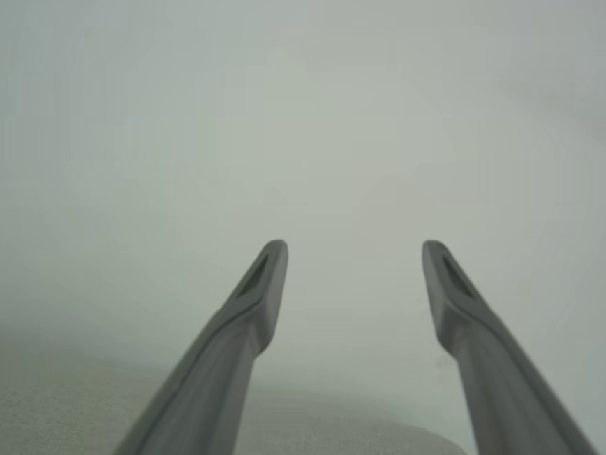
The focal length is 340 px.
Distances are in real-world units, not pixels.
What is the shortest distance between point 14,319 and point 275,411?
466mm

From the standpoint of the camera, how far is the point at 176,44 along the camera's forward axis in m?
0.483

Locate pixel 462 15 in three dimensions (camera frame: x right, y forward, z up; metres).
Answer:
(0.218, 0.442, 0.293)

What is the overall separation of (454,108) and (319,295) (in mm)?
346

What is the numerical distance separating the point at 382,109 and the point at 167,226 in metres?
0.358

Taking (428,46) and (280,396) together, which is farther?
(280,396)

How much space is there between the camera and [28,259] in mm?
568

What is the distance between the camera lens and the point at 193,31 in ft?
1.568

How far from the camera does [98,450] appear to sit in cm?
33.2

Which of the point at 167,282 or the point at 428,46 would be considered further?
the point at 167,282

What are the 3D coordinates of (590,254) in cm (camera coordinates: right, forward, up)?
(46.6, 49.3, -4.3)

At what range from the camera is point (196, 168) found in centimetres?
51.5

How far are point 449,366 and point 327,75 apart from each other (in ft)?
1.666

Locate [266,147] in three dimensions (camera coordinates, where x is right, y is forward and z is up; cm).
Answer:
(-5.1, 50.1, 11.4)

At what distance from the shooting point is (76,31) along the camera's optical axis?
48.9 centimetres

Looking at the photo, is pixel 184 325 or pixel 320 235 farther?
pixel 184 325

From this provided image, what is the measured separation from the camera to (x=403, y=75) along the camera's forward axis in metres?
0.465

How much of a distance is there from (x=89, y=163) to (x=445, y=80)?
52.1cm

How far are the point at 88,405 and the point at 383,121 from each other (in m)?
0.491

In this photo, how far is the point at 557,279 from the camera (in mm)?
506

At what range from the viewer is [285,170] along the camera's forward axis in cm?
50.5
